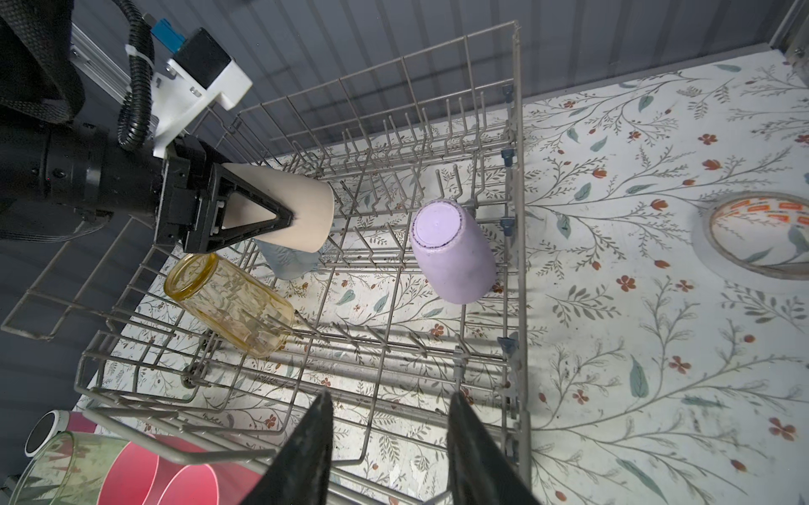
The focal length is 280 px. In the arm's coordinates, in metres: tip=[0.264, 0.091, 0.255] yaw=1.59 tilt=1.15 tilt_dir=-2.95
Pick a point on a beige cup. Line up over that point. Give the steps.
Beige cup: pixel (306, 201)
Spot straight below the gripper: (479, 449)
Offset right in the image ≈ -0.110 m
Offset up in the image ≈ 0.191 m
Image right, in the arm's axes = (cos(yaw), sin(yaw)) = (cos(1.59), sin(1.59)) = (-0.019, 1.000)
Image up, in the arm's axes = (-sin(yaw), cos(yaw)) = (-1.000, -0.019)
Move = offset right * image right + offset up * image up = -0.110 * (-0.019, 1.000) + 0.191 * (-1.000, -0.019) = (-0.189, -0.114) m
New position = tip + move = (0.264, 0.091) + (-0.189, -0.114) = (0.075, -0.023) m
Length of the move = sqrt((-0.189)^2 + (-0.114)^2) = 0.221 m
Lined up already (within 0.02 m)? 0.221 >= 0.02, so no
